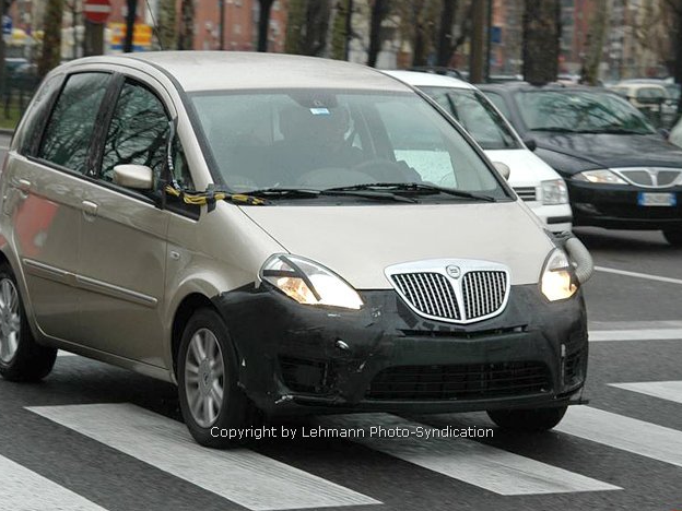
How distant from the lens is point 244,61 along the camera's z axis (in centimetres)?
857

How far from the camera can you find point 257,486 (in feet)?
21.8

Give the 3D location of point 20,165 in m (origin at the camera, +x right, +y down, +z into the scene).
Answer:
(-1.63, -0.46, 9.23)

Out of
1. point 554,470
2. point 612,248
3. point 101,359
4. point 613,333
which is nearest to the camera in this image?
point 554,470

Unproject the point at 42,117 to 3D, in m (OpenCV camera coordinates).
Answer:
(-1.52, -0.70, 9.22)

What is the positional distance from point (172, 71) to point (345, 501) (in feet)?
8.67

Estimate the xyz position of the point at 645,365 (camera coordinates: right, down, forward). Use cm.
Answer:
(168, 61, 1004)

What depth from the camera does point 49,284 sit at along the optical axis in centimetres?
865

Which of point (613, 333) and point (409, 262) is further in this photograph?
point (613, 333)

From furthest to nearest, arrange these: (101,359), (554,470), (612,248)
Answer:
(612,248) → (101,359) → (554,470)

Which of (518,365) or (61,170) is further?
(61,170)

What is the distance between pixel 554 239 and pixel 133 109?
2056 millimetres

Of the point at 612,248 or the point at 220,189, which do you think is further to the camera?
the point at 612,248

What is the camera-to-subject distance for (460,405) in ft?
23.3

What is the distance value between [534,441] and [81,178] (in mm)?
2487

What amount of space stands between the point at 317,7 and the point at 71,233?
183 ft

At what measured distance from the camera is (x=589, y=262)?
26.5ft

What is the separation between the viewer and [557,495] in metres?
6.62

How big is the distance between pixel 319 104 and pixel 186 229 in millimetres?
981

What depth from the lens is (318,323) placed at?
6.91m

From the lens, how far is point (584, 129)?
18.0 meters

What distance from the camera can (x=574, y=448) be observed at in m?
7.57

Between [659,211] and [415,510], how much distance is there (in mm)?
11119
